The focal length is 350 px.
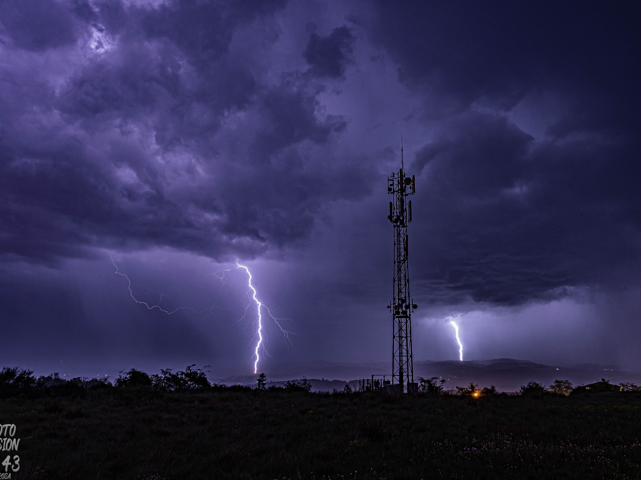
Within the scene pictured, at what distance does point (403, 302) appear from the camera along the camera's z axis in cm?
2743

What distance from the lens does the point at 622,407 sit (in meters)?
14.7

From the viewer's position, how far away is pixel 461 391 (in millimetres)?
24623

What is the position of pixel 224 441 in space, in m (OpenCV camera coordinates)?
(-2.34, 4.92, 8.55)

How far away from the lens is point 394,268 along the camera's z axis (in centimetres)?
2838

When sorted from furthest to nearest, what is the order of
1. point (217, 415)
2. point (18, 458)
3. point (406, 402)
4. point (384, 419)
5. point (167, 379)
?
point (167, 379) > point (406, 402) > point (217, 415) > point (384, 419) > point (18, 458)

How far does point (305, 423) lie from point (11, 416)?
8.87m

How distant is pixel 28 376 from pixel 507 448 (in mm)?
21682

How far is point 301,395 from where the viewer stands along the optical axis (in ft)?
67.3

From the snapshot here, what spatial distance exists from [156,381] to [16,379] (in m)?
7.45

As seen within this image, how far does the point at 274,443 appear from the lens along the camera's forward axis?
8313 mm

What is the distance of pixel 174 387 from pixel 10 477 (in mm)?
18397

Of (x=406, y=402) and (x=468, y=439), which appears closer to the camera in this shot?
(x=468, y=439)

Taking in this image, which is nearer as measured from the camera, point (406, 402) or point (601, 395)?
point (406, 402)

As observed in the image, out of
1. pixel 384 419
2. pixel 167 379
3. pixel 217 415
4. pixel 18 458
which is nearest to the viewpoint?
pixel 18 458

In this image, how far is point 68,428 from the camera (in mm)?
9538

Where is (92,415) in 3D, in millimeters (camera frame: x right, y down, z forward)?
(-7641, 5905, 11814)

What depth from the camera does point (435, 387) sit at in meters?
25.7

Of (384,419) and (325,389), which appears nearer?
(384,419)

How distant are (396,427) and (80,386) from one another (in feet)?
56.1

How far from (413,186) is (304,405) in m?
20.7

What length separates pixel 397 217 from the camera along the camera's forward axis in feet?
94.9

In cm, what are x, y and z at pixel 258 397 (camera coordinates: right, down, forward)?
(-331, 853, 1886)
